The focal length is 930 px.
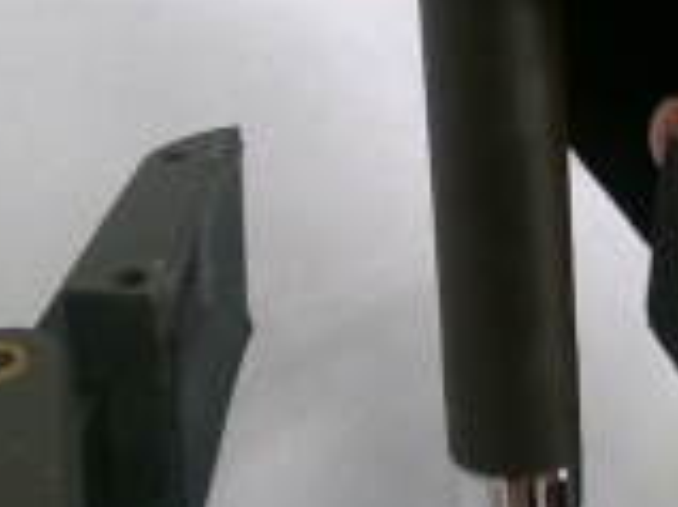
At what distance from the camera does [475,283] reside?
124mm

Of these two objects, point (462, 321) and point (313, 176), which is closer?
point (462, 321)

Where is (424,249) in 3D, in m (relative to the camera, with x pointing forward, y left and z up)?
(0.254, -0.023, 0.001)

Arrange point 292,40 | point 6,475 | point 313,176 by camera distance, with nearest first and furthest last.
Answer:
point 6,475
point 313,176
point 292,40

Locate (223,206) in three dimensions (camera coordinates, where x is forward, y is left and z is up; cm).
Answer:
(10.0, 1.2, 0.5)

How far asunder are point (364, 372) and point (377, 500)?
0.03m

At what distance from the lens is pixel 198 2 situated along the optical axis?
0.25m

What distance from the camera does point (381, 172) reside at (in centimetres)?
26.1

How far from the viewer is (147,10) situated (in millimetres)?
230

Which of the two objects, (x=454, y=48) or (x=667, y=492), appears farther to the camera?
(x=667, y=492)

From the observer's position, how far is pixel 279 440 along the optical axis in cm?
18.1

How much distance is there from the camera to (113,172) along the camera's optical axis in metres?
0.19

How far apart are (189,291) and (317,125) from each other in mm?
173

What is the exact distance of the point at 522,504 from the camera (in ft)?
0.41

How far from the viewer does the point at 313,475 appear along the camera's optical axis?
0.599 ft

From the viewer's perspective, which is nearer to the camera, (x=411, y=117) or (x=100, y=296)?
(x=100, y=296)

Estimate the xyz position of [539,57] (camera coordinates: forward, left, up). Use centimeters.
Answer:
(11.8, -2.6, 2.6)

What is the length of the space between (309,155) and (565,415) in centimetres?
13.0

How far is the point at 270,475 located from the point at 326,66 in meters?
0.14

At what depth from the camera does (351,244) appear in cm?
23.2

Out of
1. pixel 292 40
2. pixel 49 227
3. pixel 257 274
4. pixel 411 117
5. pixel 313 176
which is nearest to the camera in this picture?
pixel 49 227

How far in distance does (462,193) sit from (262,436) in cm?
7.8
